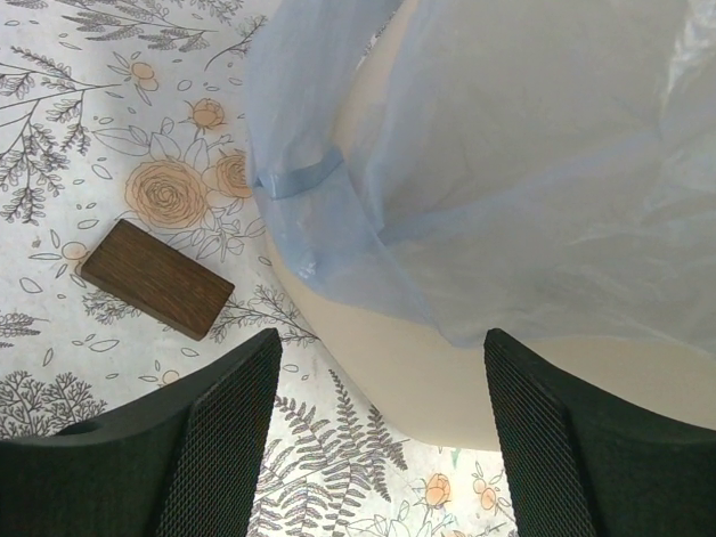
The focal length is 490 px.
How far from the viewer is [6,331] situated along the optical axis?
0.209 metres

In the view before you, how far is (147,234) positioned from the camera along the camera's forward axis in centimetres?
23.2

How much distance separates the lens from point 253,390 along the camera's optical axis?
12.1 centimetres

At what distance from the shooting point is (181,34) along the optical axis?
0.288 meters

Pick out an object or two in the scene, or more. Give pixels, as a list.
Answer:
- pale-blue trash bag [612,153]

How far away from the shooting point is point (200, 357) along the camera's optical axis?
0.792 ft

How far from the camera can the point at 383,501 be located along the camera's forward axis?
26.2 cm

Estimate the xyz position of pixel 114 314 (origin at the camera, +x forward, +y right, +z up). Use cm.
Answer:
(22.9, -11.0, -2.1)

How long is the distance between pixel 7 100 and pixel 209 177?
0.093m

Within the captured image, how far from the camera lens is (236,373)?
0.355ft

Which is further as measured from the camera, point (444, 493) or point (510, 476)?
point (444, 493)

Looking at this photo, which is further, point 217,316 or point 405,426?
point 405,426

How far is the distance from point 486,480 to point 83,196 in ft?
0.894

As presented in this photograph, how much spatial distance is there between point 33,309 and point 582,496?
0.224 m

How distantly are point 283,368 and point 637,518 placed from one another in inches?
8.45

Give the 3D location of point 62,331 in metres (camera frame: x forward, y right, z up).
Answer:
(0.218, -0.127, -0.027)

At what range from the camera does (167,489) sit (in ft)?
0.248

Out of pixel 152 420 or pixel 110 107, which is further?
pixel 110 107
